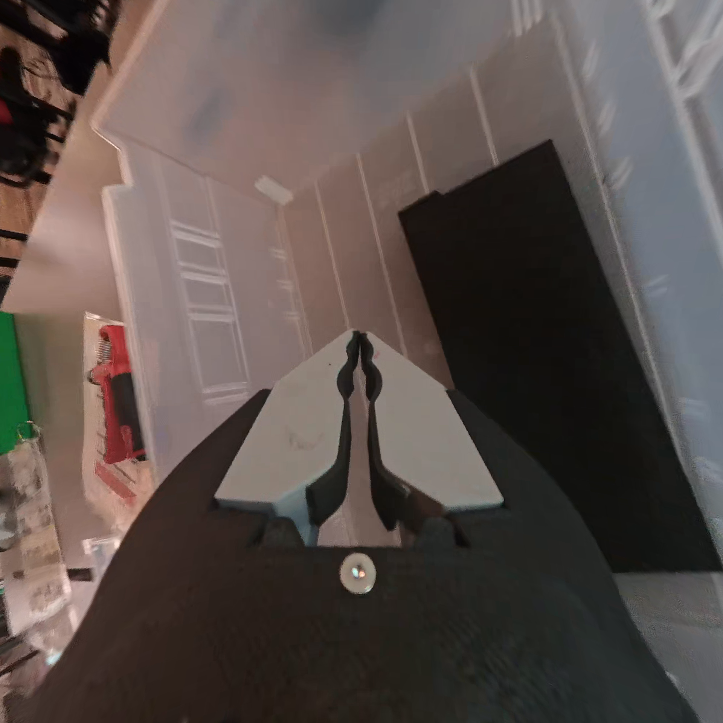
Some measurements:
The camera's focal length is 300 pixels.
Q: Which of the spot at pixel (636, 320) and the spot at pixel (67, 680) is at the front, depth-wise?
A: spot at pixel (67, 680)
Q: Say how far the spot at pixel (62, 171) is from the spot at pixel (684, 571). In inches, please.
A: 29
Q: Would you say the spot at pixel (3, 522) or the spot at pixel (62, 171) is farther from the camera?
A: spot at pixel (3, 522)
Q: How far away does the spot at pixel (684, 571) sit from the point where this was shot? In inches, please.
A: 5
